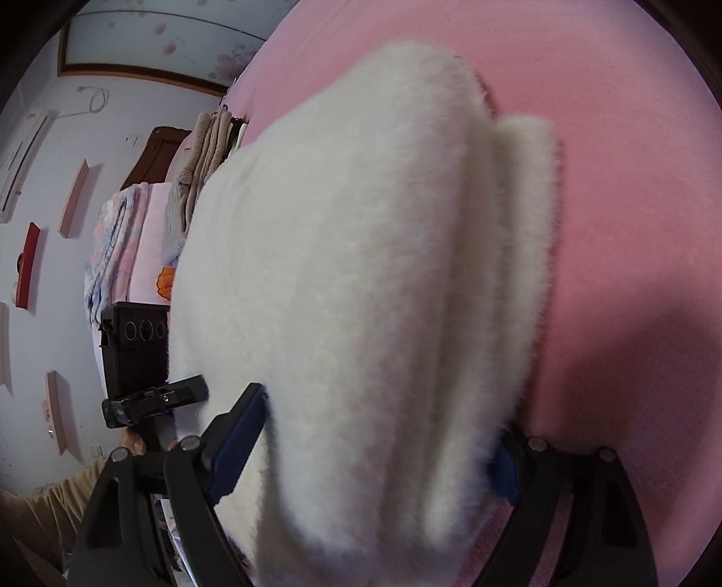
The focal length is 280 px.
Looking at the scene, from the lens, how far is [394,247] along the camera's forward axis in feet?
0.213

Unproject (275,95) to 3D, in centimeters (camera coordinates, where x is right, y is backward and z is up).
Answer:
(-12.6, -29.9, 31.4)

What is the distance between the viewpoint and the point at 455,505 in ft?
0.224

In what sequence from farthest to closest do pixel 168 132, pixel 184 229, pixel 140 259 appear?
pixel 168 132
pixel 140 259
pixel 184 229

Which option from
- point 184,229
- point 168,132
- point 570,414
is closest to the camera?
point 570,414

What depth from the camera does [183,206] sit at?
0.375 metres

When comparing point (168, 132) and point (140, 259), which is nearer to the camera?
point (140, 259)

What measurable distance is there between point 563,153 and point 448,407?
0.086 meters

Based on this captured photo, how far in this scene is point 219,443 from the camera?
0.072 meters

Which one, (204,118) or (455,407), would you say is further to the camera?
(204,118)

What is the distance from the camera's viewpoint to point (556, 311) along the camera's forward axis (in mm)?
64

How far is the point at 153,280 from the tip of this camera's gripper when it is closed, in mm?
1032

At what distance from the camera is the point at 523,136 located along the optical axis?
66mm

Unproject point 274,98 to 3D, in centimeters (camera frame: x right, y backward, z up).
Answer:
(-12.9, -30.4, 31.2)

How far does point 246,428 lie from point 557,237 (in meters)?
0.117

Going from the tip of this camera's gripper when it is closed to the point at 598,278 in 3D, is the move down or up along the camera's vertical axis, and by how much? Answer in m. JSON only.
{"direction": "up", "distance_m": 0.045}

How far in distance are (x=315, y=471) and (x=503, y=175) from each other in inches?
4.24

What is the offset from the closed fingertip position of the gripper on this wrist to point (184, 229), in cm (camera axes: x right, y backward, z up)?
(-29.6, -24.7, 17.2)

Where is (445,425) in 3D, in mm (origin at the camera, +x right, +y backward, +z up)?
(24, -73, -34)

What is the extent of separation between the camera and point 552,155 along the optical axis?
0.060 m

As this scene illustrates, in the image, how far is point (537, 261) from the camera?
0.067 m

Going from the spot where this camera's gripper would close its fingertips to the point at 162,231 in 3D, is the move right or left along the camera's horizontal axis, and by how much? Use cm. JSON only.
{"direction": "left", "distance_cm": 76.8}

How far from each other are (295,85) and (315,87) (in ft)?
0.283

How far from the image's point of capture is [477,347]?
2.81 inches

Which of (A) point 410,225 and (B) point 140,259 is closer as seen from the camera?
(A) point 410,225

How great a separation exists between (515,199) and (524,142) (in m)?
0.022

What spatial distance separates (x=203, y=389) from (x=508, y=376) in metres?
0.176
